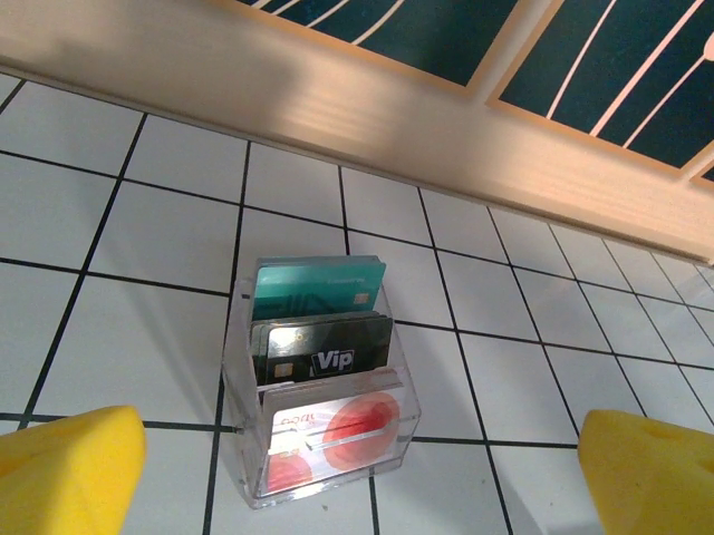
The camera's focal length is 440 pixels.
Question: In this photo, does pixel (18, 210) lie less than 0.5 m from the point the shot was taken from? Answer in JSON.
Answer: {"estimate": true}

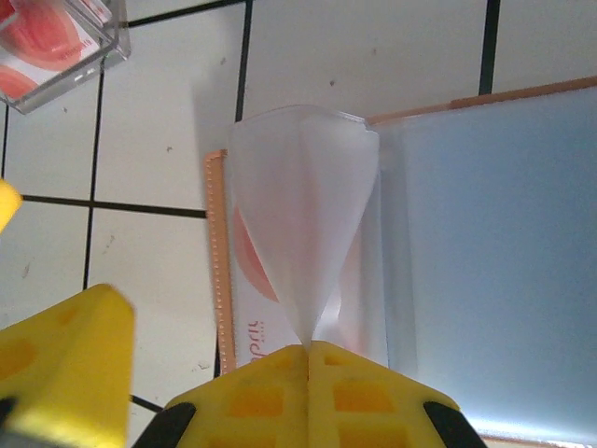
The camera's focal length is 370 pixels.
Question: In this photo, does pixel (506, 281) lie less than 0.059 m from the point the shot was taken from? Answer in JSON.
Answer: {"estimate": false}

